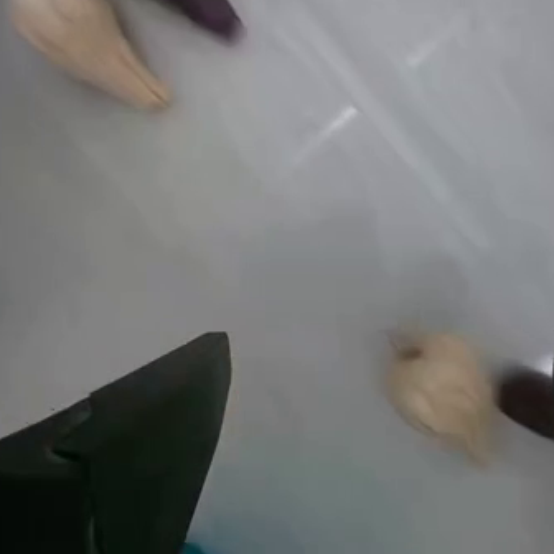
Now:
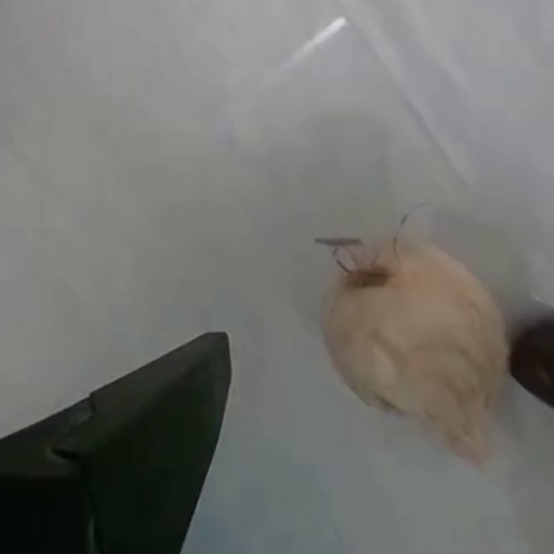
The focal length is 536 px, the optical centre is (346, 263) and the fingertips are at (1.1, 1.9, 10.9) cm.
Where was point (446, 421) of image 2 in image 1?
[460, 436]
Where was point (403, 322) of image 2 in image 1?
[432, 378]
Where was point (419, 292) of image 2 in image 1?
[440, 361]
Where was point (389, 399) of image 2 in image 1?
[429, 425]
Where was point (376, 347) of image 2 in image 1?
[418, 393]
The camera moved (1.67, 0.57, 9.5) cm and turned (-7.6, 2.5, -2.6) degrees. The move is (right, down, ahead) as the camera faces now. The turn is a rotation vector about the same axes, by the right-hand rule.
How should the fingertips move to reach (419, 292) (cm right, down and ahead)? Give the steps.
In image 1: (440, 361)
Lens distortion: small
Corrected for the turn = (440, 361) rotated by (7.6, -2.5, 2.6) degrees = (412, 292)
Disparity in x = 412 - 419 = -7 px, too small to triangulate
Depth by eye ≈ 11.5 cm
Right of the camera = (x - centre x) × depth / focal length = (419 - 346) × 11.5 / 536 = 1.6 cm
Down from the camera = (y - centre y) × depth / focal length = (292 - 263) × 11.5 / 536 = 0.6 cm
From the fingertips = (right, down, depth) - fingertips = (1.6, 0.6, 11.5) - (1.1, 1.9, 10.9) = (0.5, -1.3, 0.6) cm
Is that point where the fingertips would close? maybe
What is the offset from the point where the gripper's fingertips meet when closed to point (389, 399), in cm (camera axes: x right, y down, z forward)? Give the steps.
In image 1: (429, 425)
Lens distortion: small
Corrected for the turn = (429, 425) rotated by (7.6, -2.5, 2.6) degrees = (397, 352)
Disparity in y = 352 - 399 = -47 px
Pixels from centre = 352 - 263 = 89 px
Depth = (focal length × move down - pixels from centre × move ahead) / disparity = (536 × 0.57 - 89 × 9.5) / (-47) = (305.52 - 845.5) / (-47) = -539.98 / (-47) = 11.5 cm
Right of the camera = (x - centre x) × depth / focal length = (389 - 346) × 11.5 / 536 = 0.9 cm
Down from the camera = (y - centre y) × depth / focal length = (399 - 263) × 11.5 / 536 = 2.9 cm
From the fingertips = (right, down, depth) - fingertips = (0.9, 2.9, 11.5) - (1.1, 1.9, 10.9) = (-0.2, 1.0, 0.6) cm
Is that point where the fingertips would close? maybe
